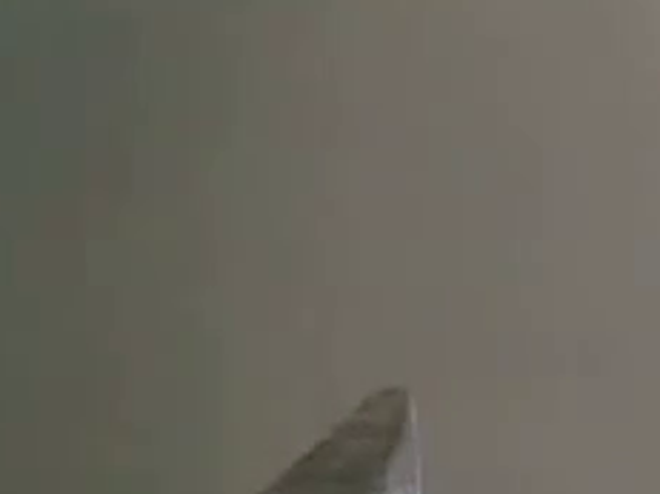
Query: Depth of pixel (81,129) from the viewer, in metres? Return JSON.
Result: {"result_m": 0.312}
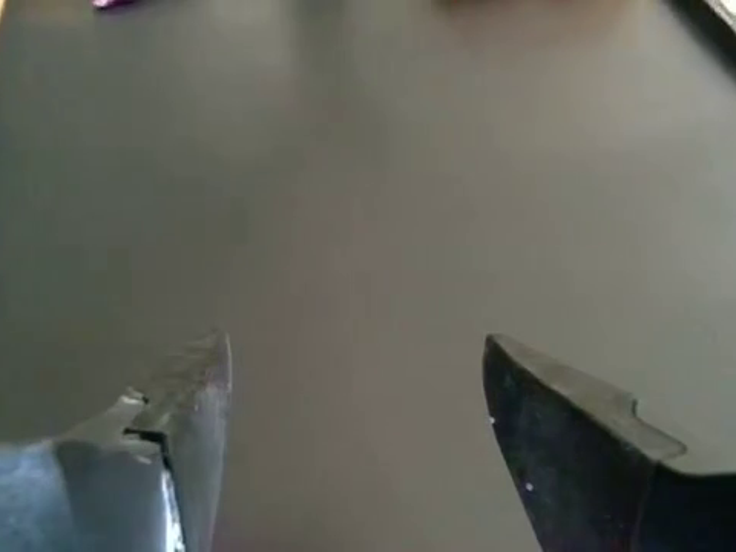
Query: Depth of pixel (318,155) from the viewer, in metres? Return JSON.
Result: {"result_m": 0.405}
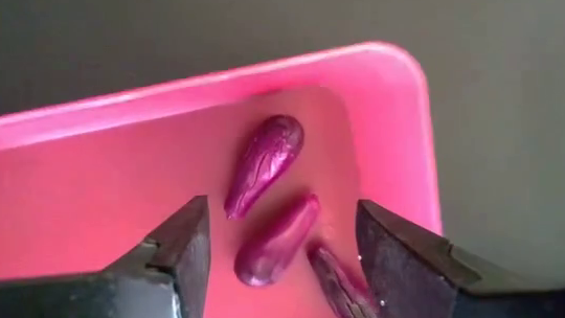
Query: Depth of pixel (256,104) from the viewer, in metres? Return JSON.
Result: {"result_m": 0.171}
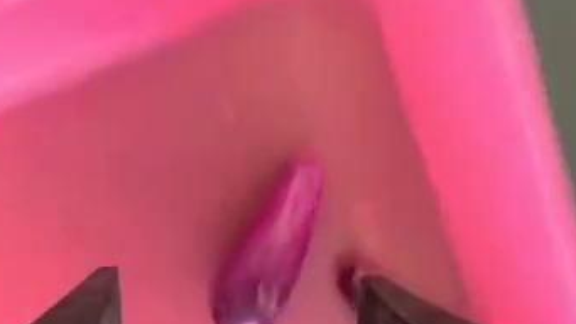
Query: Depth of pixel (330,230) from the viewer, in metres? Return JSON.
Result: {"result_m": 0.172}
